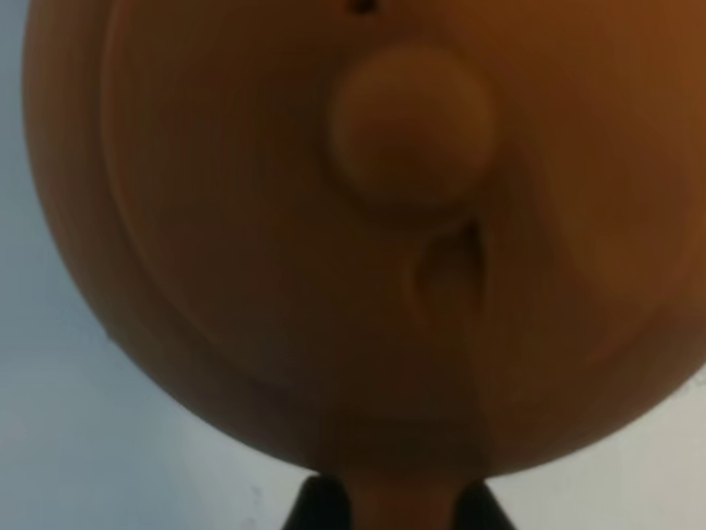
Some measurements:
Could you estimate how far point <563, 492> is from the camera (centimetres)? approximately 17.8 cm
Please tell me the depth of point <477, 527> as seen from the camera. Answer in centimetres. approximately 10.3 cm
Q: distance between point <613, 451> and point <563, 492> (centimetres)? approximately 1.2 cm
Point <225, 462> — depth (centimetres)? approximately 18.4 cm
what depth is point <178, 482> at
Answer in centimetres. approximately 18.5 cm
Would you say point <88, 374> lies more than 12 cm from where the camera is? yep
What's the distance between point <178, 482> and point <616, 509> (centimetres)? approximately 8.1 cm
